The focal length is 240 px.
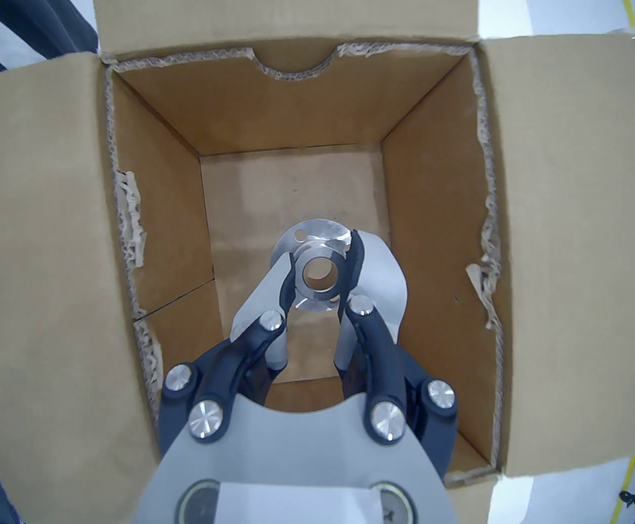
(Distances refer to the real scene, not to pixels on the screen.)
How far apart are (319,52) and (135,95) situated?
124mm

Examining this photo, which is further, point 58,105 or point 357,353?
point 58,105

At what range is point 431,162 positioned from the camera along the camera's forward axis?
0.664ft

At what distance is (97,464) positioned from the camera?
5.24 inches

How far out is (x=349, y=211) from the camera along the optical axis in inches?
11.48

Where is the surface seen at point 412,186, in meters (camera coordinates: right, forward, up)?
(0.092, 0.237, 0.074)

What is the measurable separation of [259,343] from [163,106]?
0.612 feet

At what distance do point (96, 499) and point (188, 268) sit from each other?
0.558 feet

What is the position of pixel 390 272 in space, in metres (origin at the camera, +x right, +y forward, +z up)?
(0.029, 0.101, -0.004)

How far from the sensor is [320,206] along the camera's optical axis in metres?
0.29

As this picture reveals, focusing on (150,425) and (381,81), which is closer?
(150,425)

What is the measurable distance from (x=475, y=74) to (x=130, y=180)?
0.22 metres

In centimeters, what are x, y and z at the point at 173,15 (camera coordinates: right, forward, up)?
(-8.0, 11.5, 13.7)

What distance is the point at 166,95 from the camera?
151 millimetres

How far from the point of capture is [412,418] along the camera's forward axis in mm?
70

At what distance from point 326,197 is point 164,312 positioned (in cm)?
20.4

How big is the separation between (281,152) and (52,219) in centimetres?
21.6

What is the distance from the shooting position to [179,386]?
70 millimetres

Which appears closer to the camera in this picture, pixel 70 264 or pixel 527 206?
pixel 70 264

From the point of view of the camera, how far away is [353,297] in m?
0.09

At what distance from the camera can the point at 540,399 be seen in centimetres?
15.6

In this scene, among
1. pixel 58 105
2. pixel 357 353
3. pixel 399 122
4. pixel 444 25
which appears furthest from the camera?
pixel 399 122

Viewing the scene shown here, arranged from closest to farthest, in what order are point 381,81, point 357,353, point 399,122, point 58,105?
1. point 357,353
2. point 58,105
3. point 381,81
4. point 399,122
